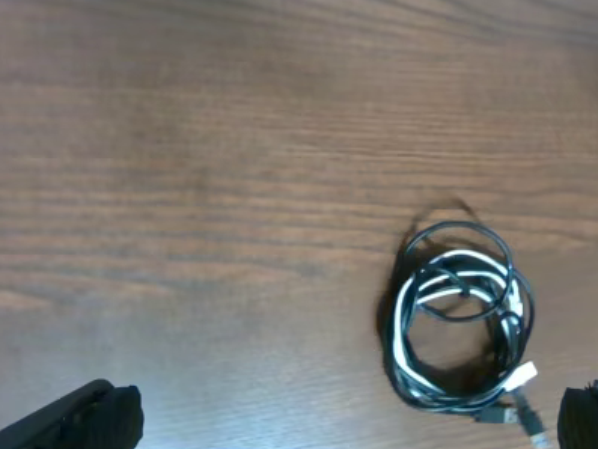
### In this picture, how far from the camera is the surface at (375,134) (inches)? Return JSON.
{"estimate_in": 15.5}

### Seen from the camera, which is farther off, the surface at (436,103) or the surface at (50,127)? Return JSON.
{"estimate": "surface at (436,103)"}

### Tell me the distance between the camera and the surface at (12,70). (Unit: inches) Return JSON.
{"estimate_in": 13.2}

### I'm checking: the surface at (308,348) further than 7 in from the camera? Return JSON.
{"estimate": true}

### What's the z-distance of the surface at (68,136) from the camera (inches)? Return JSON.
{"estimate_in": 13.3}

